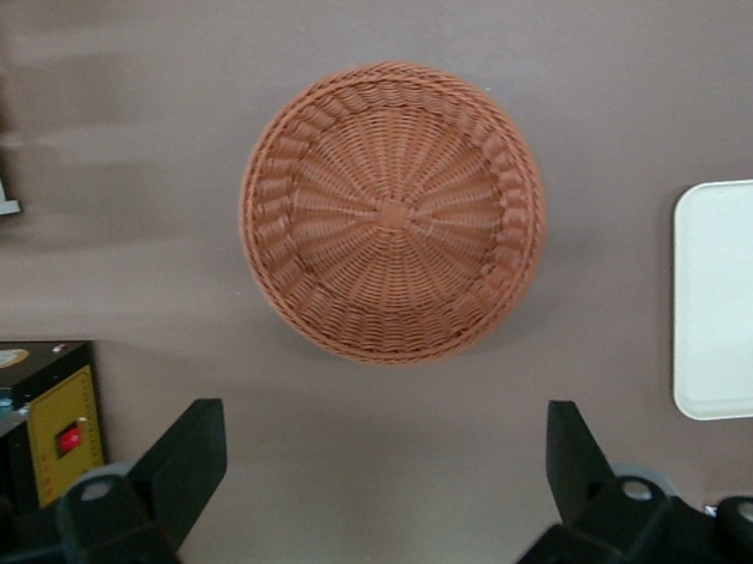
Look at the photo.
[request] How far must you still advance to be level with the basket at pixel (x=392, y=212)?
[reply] 0.41 metres
